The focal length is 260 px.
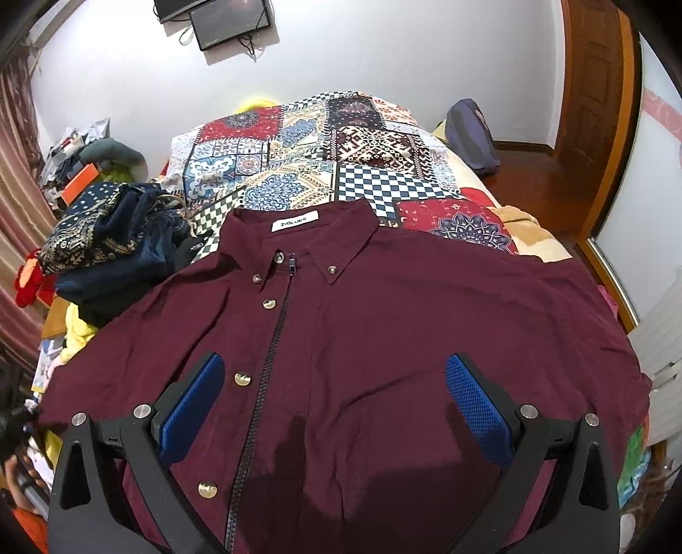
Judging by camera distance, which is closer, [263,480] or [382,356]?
[263,480]

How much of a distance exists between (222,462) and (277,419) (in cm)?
5.0

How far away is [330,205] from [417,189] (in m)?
0.170

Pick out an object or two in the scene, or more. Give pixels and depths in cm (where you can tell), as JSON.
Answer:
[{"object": "patchwork-print bedspread", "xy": [323, 157]}, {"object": "maroon shirt", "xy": [383, 341], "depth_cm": 21.4}, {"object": "brown wooden door", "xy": [597, 72]}, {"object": "dark flat screen", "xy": [230, 21]}]

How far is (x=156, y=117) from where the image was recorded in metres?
1.104

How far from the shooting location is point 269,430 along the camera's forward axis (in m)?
0.153

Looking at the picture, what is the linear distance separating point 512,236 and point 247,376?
1.198ft

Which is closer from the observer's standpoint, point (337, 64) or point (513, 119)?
point (337, 64)

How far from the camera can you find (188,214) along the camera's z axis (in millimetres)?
487

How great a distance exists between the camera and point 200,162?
0.563 metres

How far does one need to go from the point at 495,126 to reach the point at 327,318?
1882mm

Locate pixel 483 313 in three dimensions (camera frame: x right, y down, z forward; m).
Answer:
(0.145, 0.030, 0.222)

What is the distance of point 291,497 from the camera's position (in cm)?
11.2

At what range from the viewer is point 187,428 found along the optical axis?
70 mm

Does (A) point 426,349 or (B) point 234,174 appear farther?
(B) point 234,174

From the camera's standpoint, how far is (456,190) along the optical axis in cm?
46.3

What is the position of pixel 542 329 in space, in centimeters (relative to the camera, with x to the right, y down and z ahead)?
(20.6, 4.7, 19.4)

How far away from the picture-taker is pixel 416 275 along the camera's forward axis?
26.7 centimetres
